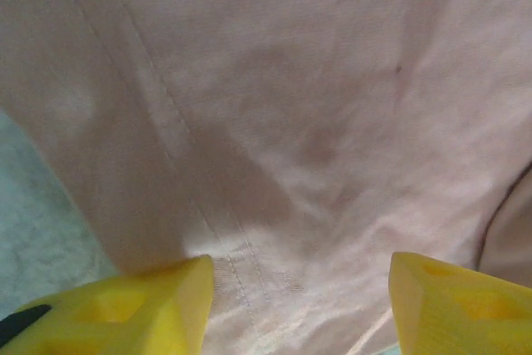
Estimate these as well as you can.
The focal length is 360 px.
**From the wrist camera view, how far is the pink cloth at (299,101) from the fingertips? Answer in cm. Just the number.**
4.7

